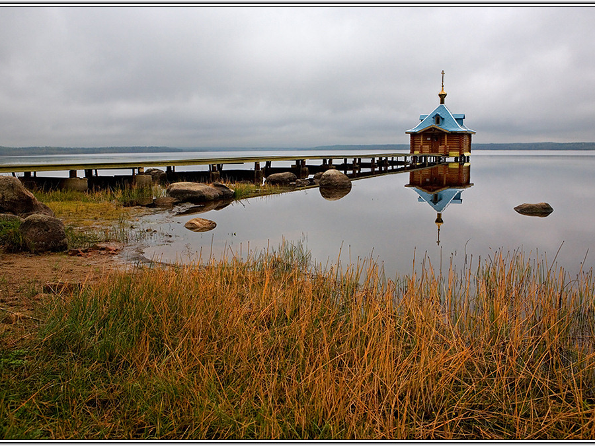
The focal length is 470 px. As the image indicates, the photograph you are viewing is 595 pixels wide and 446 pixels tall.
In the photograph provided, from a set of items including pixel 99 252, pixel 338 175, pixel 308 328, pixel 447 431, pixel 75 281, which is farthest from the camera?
pixel 338 175

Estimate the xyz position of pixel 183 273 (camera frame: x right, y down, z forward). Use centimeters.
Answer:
(-131, 58, 537)

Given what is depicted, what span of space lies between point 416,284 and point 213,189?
37.2 feet

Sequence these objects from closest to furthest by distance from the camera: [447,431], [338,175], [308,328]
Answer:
[447,431], [308,328], [338,175]

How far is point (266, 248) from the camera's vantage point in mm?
8880

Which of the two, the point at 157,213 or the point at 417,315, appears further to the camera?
the point at 157,213

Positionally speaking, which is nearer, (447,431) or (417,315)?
(447,431)

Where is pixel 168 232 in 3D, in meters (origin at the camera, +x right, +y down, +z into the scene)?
(-2.85, 0.21, 10.31)

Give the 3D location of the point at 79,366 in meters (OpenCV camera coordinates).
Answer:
(-1.67, 1.10, 3.57)

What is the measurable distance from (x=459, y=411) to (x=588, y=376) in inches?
49.9

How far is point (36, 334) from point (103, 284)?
3.43ft

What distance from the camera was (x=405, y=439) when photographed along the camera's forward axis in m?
2.99

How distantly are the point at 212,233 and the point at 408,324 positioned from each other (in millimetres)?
6514

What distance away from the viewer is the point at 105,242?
906 cm

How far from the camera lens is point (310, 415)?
9.85ft

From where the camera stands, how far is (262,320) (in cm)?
461

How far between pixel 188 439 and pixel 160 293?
6.45 feet

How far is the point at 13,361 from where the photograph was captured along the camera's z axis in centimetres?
353

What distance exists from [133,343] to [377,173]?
30.9m

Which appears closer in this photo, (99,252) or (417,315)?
(417,315)

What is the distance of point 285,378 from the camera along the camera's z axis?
11.1 feet

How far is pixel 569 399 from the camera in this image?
3.48 metres

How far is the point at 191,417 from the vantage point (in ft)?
9.80
